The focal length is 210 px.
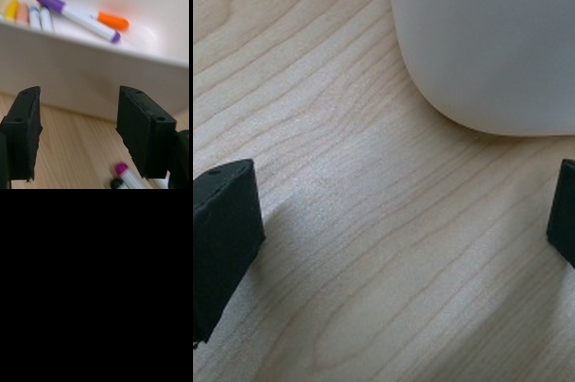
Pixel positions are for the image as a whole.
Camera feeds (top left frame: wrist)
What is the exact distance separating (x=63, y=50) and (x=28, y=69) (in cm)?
4.9

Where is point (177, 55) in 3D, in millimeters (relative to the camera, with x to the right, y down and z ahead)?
(102, -50, 276)

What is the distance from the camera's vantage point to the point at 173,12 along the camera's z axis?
288 millimetres

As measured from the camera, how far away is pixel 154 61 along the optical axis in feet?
0.42

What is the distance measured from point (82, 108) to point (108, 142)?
0.178 feet

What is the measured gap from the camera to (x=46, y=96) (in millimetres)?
216

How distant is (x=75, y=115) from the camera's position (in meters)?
0.25

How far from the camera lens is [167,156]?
81 mm

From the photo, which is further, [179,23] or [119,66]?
[179,23]

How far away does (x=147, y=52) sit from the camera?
311 mm

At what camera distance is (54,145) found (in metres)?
0.23

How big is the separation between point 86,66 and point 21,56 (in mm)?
49

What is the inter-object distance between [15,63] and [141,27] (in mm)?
226

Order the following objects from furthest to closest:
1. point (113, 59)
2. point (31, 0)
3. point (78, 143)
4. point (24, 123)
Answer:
1. point (31, 0)
2. point (78, 143)
3. point (113, 59)
4. point (24, 123)

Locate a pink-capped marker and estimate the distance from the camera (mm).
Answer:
(126,175), 229 mm

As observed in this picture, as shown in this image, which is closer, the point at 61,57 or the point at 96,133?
the point at 61,57

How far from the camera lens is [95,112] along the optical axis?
0.777ft

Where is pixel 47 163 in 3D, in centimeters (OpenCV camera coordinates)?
(-5.2, 7.6, 22.5)
